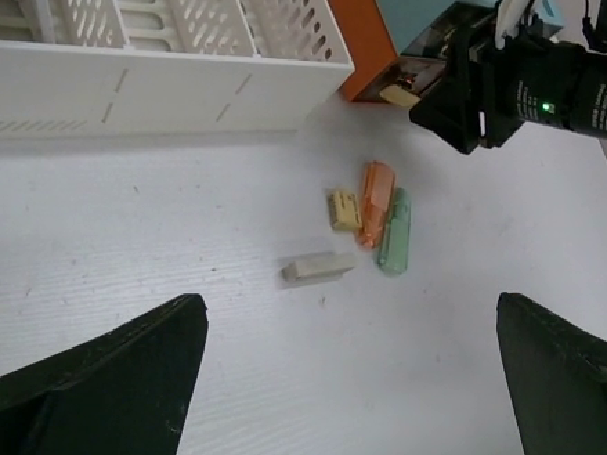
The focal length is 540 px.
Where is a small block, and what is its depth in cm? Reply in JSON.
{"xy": [324, 266], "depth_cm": 40.7}
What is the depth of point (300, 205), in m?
0.43
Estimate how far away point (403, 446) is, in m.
0.41
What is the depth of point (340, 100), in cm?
50.5
